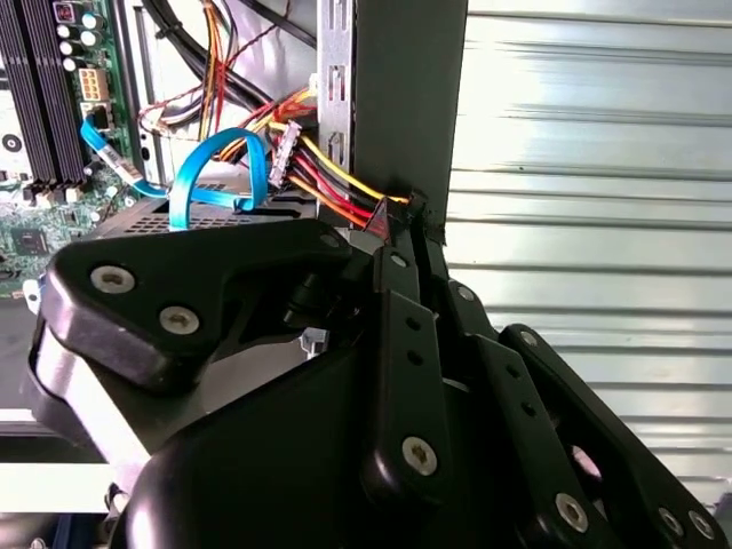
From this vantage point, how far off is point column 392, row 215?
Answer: 15.2cm.
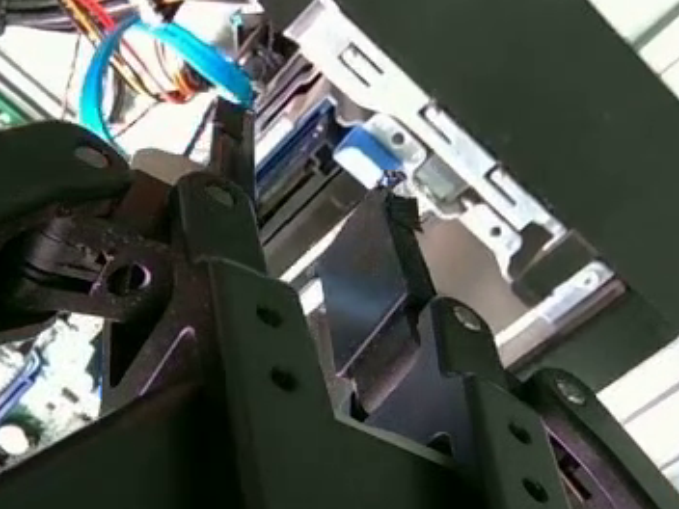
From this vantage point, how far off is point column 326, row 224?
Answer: 20.8cm.
